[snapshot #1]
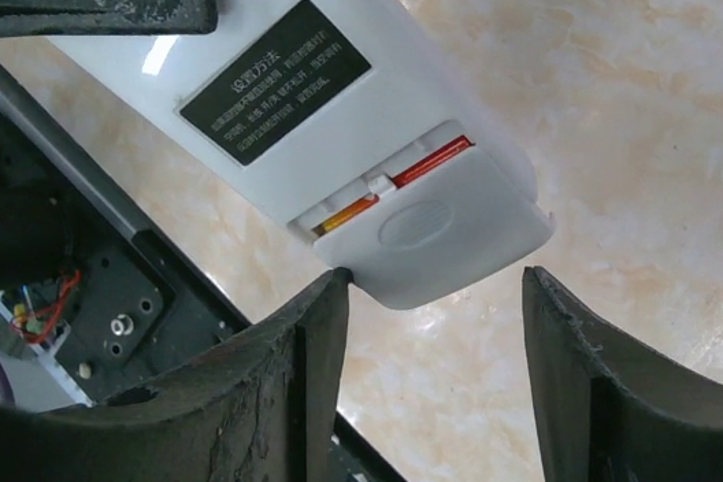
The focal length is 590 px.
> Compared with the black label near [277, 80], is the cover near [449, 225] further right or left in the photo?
right
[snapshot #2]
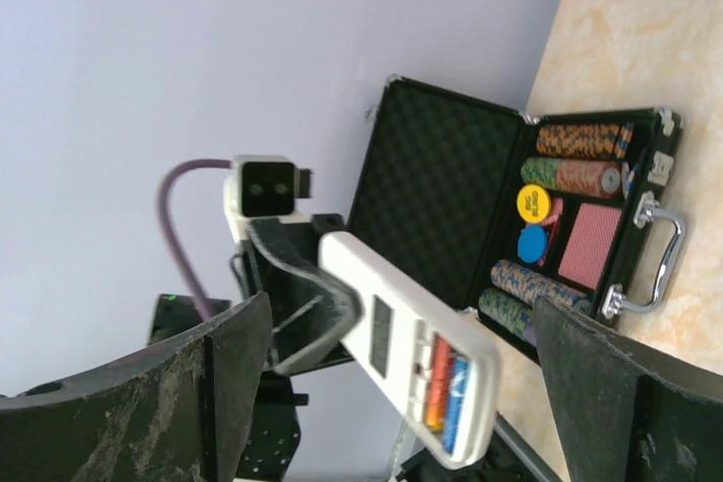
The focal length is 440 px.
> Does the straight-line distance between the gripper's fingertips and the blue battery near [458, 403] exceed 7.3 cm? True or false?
false
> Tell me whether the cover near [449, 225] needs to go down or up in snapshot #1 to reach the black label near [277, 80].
up
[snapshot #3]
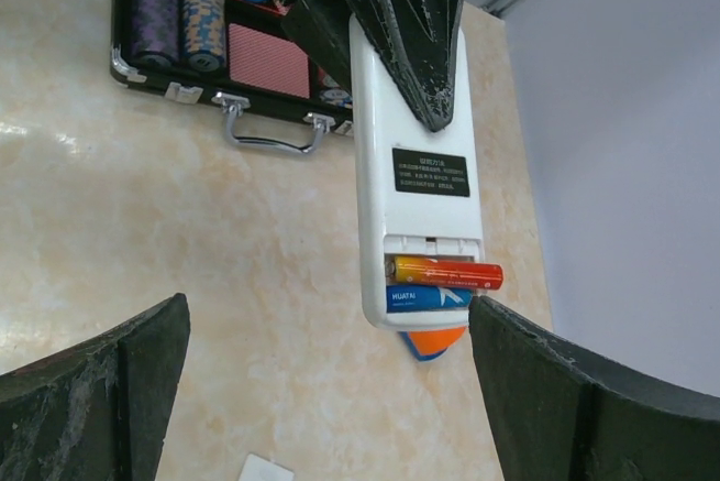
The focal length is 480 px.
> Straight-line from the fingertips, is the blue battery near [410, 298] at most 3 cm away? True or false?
false
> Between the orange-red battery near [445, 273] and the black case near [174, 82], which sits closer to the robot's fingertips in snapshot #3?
the orange-red battery
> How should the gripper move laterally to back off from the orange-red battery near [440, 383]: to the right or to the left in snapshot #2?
left
